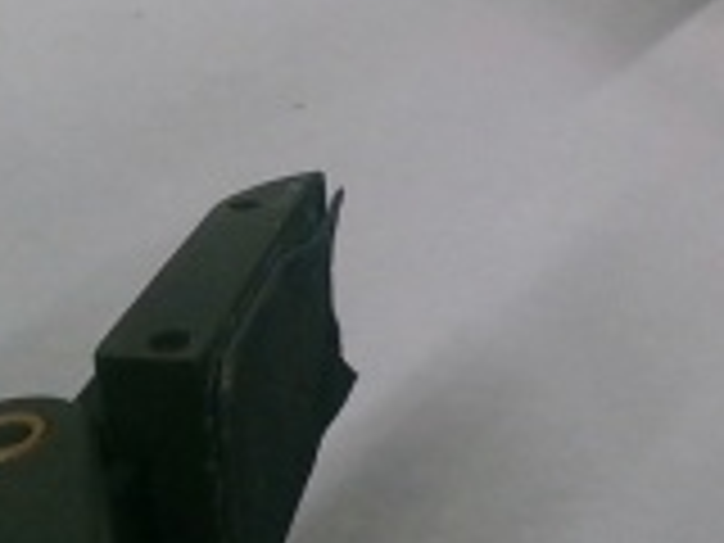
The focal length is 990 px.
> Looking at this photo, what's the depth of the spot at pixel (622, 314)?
Seen from the camera, the spot at pixel (622, 314) lies at a depth of 143 millimeters.
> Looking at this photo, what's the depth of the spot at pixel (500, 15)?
Seen from the camera, the spot at pixel (500, 15) lies at a depth of 172 millimeters.
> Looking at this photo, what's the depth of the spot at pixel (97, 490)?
Seen from the camera, the spot at pixel (97, 490) lies at a depth of 67 millimeters.
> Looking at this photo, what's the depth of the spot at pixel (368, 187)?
Seen from the camera, the spot at pixel (368, 187) lies at a depth of 153 millimeters.
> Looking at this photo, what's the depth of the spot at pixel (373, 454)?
Seen from the camera, the spot at pixel (373, 454) lies at a depth of 132 millimeters.
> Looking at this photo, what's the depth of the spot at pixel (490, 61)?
Seen from the camera, the spot at pixel (490, 61) lies at a depth of 167 millimeters.
